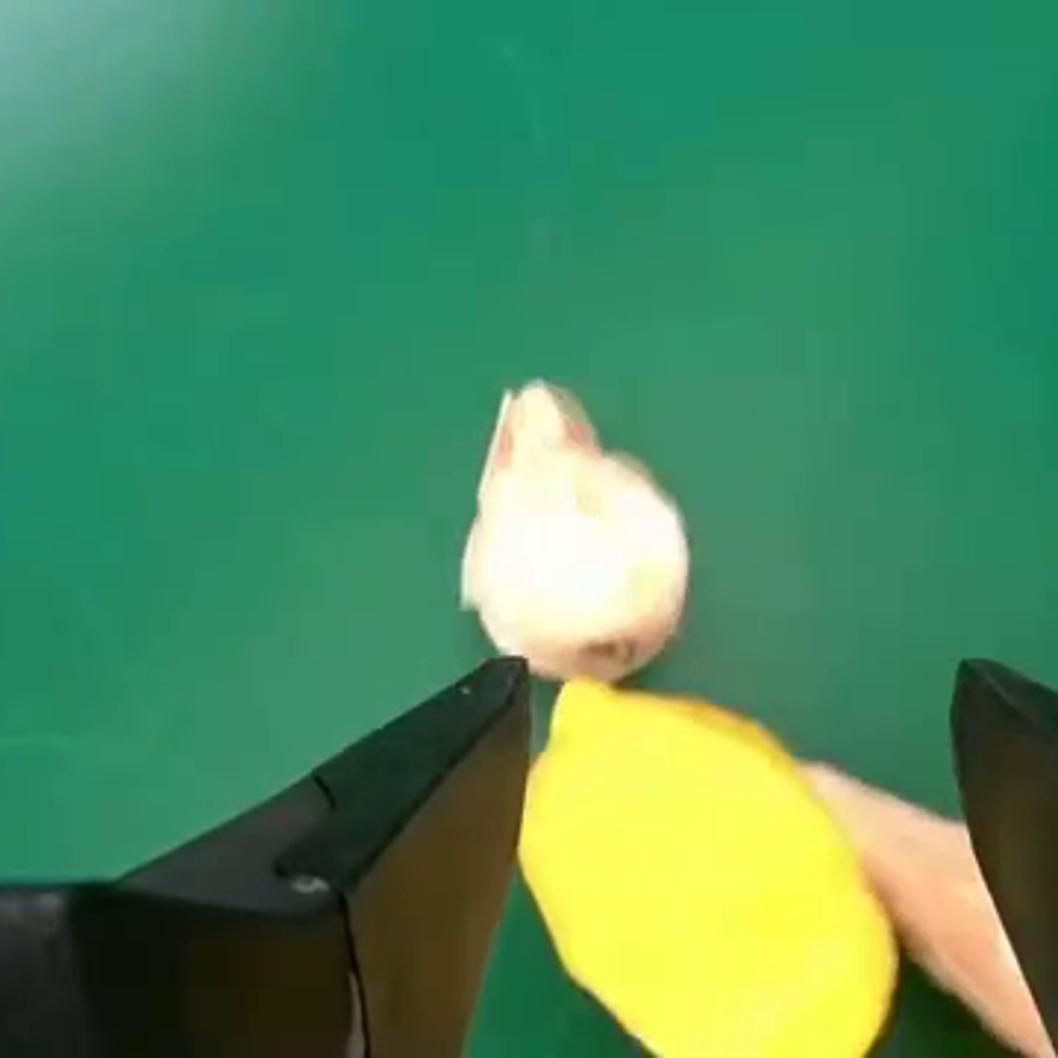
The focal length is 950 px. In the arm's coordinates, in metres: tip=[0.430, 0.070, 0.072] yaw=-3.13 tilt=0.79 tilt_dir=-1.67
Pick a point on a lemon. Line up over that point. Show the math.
Lemon: pixel (692, 886)
Spot straight below the gripper: (662, 774)
Error right in the picture ~ 0.004 m
Error up in the picture ~ -0.016 m
Picture right, in the arm's axes = (cos(yaw), sin(yaw)) = (cos(-3.13), sin(-3.13)) = (-1.000, -0.012)
Picture up, in the arm's axes = (-sin(yaw), cos(yaw)) = (0.012, -1.000)
Move = error right * picture right + error up * picture up = 0.004 * (-1.000, -0.012) + (-0.016) * (0.012, -1.000) = (-0.004, 0.016) m
New position = tip + move = (0.430, 0.070) + (-0.004, 0.016) = (0.426, 0.086) m
Distance to move = sqrt((-0.004)**2 + 0.016**2) = 0.016 m
Lined up before the move (within 0.02 m)? 0.016 < 0.02, so yes
